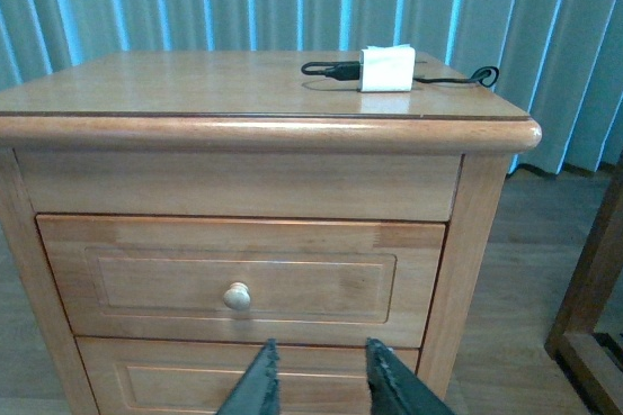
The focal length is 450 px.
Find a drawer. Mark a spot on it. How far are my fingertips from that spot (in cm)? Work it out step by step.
Where the fingertips would meet: pixel (312, 350), depth: about 10.0 cm
Drawer: pixel (327, 282), depth: about 42.6 cm
Ahead = object depth - fingertip depth = 42.6 - 10.0 = 32.6 cm
Right of the fingertips: about 4.0 cm
Down from the fingertips: about 0.9 cm
Distance = sqrt(ahead^2 + right^2 + down^2) = sqrt(32.6^2 + 4.0^2 + 0.9^2) = 32.9 cm
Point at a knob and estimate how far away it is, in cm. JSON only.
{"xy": [237, 297], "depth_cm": 41.6}
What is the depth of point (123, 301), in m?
0.456
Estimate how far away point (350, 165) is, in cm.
36.2
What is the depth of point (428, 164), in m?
0.357
